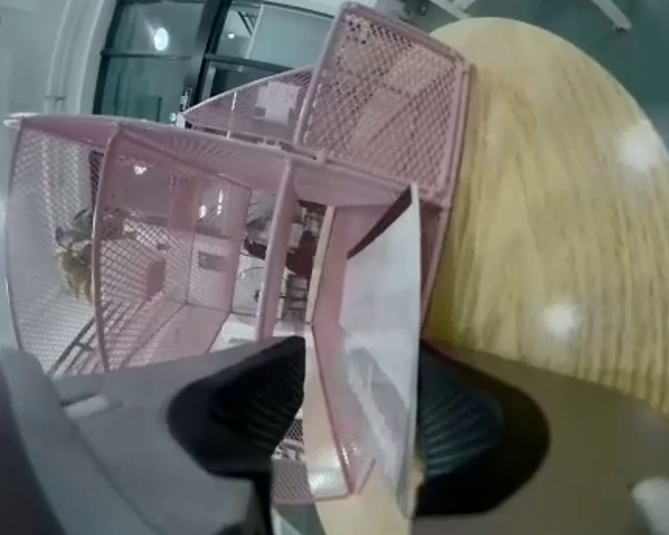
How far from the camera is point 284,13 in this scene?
1.986m

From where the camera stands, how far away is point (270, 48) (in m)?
2.238

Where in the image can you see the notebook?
(382, 326)

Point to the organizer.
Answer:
[214,233]

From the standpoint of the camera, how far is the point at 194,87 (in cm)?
233.5

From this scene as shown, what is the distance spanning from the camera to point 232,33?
2090 millimetres

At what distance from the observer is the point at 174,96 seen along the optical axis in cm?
245.8

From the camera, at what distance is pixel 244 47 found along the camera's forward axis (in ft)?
7.265
